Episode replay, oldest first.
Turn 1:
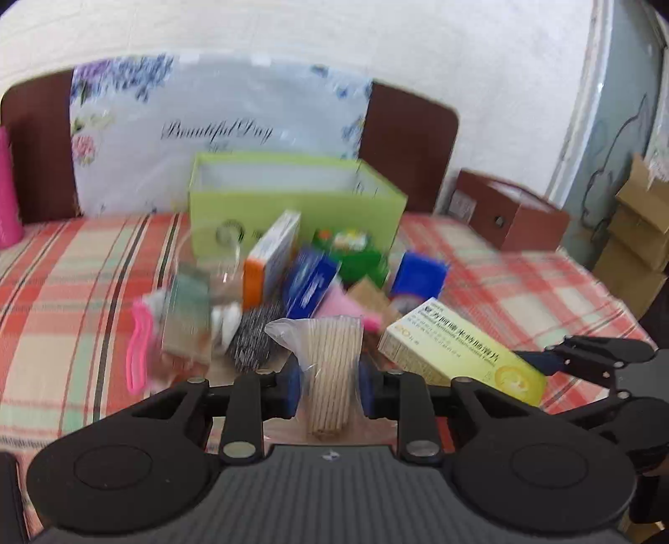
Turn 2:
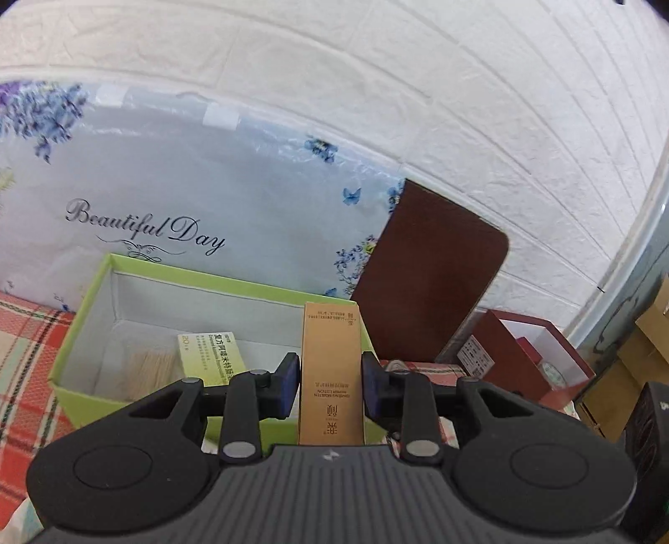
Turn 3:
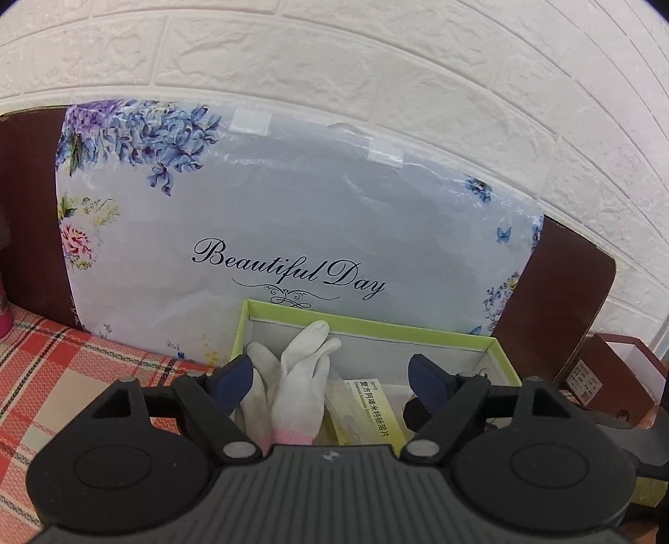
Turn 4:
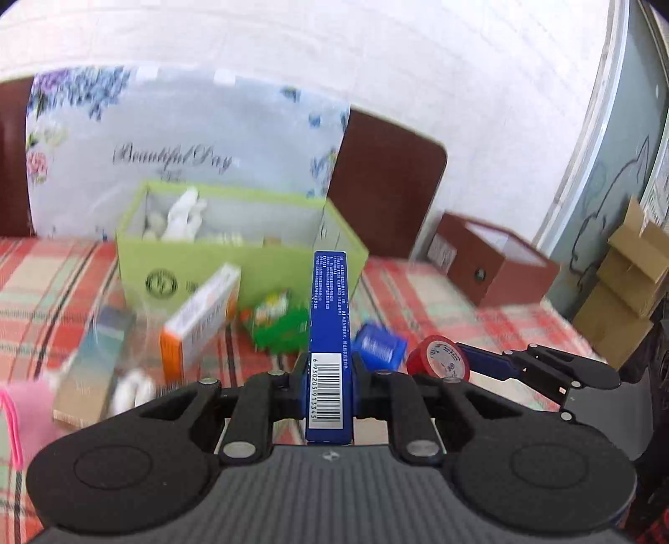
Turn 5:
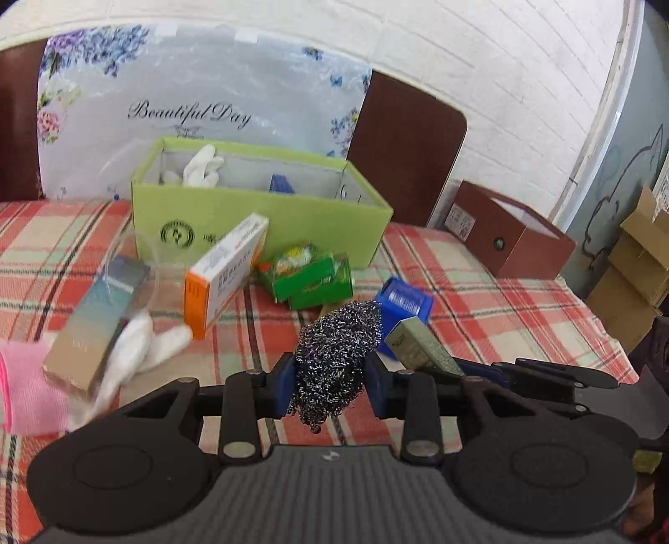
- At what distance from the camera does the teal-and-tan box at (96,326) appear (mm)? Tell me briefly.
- Roughly 177 mm from the viewpoint.
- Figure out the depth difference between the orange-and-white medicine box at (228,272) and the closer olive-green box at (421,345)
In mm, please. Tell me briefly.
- Looks like 53 mm.
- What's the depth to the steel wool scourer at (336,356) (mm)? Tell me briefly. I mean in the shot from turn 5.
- Around 145 mm.
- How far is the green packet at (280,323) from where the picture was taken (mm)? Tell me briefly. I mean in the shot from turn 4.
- Estimated at 292 mm.
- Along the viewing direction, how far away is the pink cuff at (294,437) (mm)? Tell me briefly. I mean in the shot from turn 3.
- Looks like 220 mm.
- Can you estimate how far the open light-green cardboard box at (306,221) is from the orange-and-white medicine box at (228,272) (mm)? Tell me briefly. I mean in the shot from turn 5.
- 111 mm
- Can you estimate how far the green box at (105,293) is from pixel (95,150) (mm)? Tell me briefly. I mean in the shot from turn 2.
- approx 139 mm
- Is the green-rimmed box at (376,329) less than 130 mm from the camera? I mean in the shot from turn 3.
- no
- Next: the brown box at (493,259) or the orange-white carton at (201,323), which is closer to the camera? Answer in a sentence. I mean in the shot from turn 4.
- The orange-white carton is in front.
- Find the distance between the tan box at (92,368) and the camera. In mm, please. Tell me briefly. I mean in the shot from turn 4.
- Approximately 185 mm.
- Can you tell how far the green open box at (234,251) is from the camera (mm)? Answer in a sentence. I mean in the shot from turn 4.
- I'd say 299 mm.
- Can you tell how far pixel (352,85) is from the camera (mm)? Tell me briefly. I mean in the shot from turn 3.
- 217 mm from the camera.
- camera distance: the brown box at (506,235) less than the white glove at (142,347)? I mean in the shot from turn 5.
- no
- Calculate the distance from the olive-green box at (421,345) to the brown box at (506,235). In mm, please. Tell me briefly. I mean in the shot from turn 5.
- 394 mm or so.
